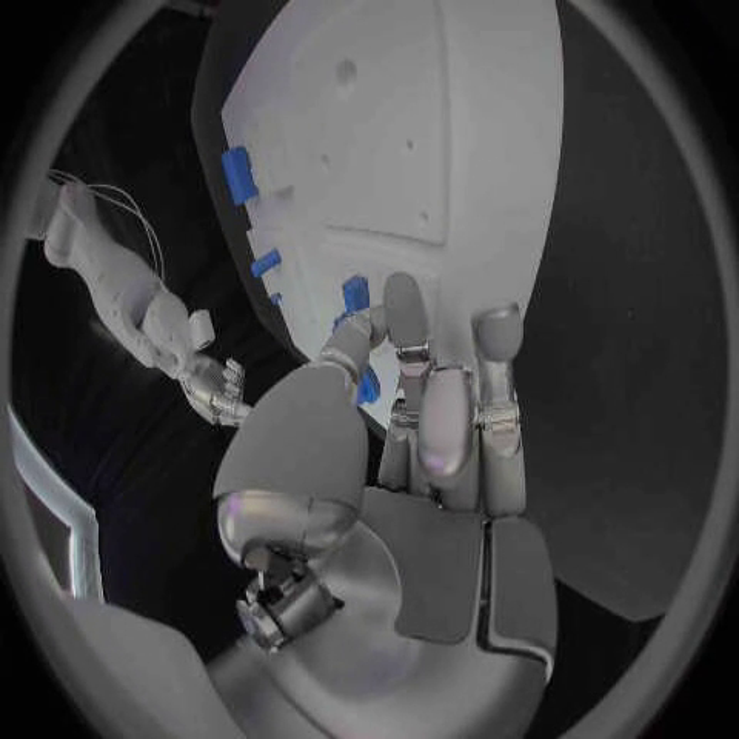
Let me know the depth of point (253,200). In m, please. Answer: about 0.225 metres
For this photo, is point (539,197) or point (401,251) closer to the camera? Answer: point (539,197)
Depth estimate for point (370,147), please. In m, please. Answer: about 0.100 metres
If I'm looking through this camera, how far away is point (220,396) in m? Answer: about 0.291 metres
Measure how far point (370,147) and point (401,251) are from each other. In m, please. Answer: about 0.060 metres
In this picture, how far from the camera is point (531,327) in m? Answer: about 0.101 metres
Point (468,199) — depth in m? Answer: about 0.089 metres
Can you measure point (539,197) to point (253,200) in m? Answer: about 0.314 metres
